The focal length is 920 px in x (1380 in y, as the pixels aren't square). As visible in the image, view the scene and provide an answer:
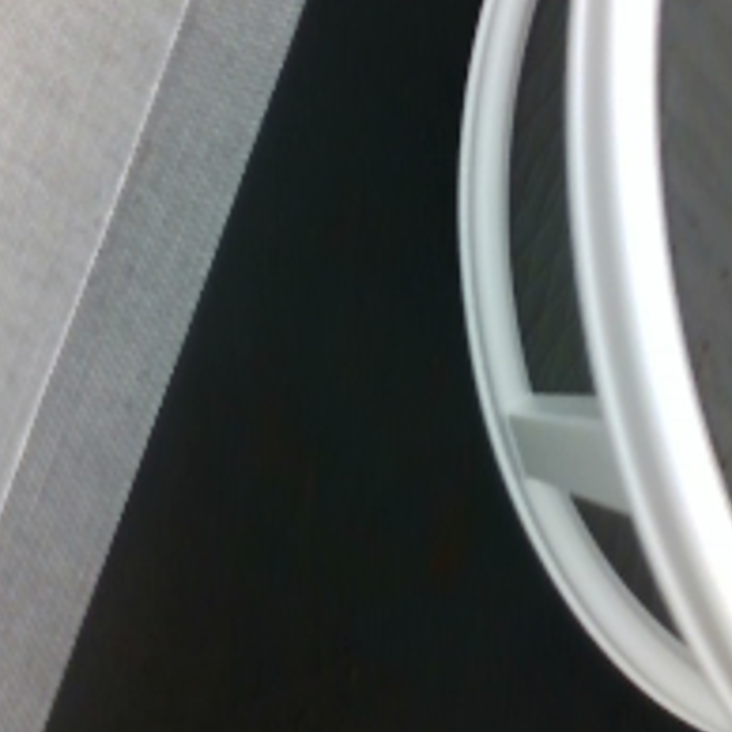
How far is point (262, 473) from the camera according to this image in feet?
1.267

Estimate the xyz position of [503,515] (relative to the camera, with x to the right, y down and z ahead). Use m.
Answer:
(0.059, 0.042, 0.394)

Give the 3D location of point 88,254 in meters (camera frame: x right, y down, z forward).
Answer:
(-0.113, -0.030, 0.384)

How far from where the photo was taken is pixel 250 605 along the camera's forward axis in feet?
1.262

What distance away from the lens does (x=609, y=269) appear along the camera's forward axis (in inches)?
8.82

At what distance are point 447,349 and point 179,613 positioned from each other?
0.133 meters

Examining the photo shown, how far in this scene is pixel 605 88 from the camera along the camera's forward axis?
221mm

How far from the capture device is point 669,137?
227mm

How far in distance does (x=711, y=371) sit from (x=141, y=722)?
251 mm

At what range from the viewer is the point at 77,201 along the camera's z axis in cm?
38.4

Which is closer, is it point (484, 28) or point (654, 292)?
point (654, 292)

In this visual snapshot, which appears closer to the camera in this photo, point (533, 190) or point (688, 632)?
point (688, 632)

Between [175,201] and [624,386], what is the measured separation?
0.221 m

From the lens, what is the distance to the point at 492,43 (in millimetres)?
379

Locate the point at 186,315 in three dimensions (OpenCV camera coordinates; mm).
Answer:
(-74, -14, 386)

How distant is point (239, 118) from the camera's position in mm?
390

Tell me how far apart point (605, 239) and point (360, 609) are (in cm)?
19.7

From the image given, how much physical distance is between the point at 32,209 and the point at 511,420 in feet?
0.661

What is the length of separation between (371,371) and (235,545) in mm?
74

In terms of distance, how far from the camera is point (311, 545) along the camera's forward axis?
0.387 meters
